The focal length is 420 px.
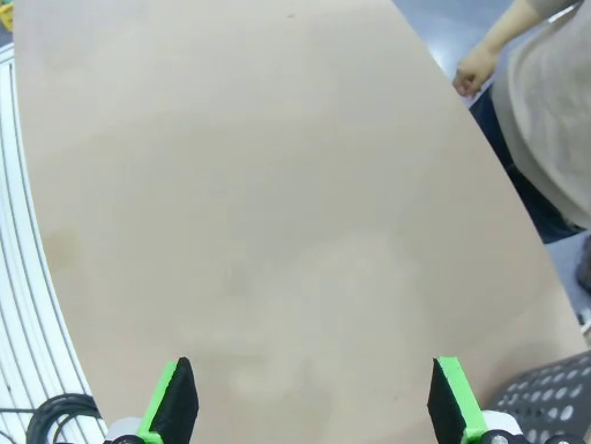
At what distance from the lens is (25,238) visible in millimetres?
543

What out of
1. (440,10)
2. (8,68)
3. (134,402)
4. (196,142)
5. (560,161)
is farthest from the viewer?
(440,10)

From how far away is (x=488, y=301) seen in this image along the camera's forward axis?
0.48 m

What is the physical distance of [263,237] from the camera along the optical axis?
0.46 m

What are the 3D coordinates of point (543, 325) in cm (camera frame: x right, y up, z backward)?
(33.3, -13.5, -48.5)

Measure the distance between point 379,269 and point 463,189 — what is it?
17.2 cm

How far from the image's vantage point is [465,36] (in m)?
1.87

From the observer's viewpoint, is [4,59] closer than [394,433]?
No

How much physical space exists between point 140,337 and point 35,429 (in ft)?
0.86

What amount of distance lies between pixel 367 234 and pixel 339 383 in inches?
6.76

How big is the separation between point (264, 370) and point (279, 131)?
278 mm

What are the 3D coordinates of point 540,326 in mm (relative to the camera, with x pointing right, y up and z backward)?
(329, -136, -483)

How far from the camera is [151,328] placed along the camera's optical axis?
1.329 feet

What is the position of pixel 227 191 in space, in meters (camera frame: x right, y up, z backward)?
(-0.076, 0.035, -0.468)

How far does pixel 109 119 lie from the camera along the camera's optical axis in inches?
18.58

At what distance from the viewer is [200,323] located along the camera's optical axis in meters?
0.42

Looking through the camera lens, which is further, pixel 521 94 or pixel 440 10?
pixel 440 10

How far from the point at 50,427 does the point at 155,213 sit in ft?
1.11

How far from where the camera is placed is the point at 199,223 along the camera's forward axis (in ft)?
1.48

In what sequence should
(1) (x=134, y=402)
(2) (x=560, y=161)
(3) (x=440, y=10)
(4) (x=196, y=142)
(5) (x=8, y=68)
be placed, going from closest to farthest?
(1) (x=134, y=402) → (4) (x=196, y=142) → (2) (x=560, y=161) → (5) (x=8, y=68) → (3) (x=440, y=10)

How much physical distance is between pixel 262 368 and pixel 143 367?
0.405ft

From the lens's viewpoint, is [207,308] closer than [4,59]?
Yes

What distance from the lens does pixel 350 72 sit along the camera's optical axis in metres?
0.56
